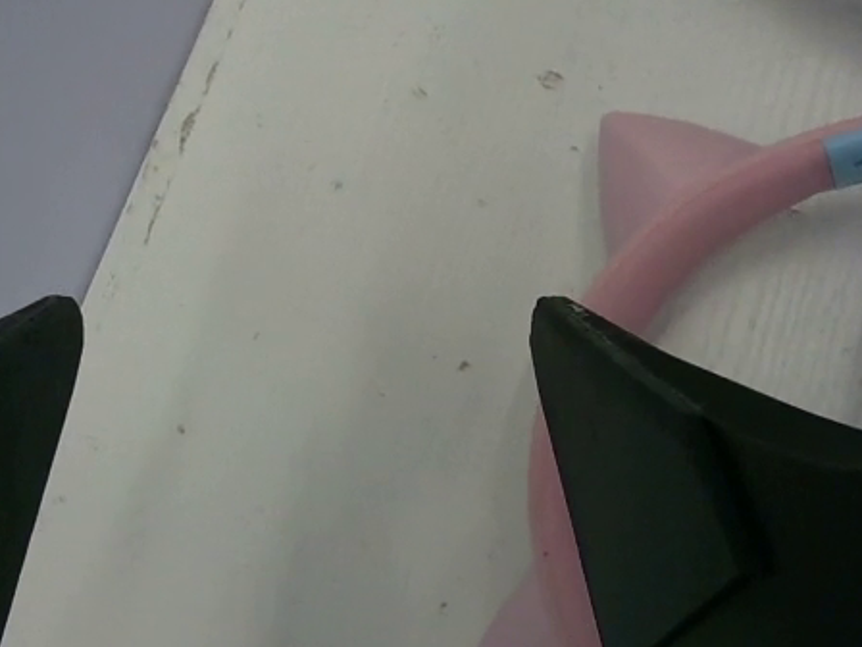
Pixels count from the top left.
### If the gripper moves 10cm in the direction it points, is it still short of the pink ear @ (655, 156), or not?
No

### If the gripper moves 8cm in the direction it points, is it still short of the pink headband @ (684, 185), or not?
No

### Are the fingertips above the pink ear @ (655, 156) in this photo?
No

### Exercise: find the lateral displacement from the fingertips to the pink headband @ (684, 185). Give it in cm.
right by 10.3

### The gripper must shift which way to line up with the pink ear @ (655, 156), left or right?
right

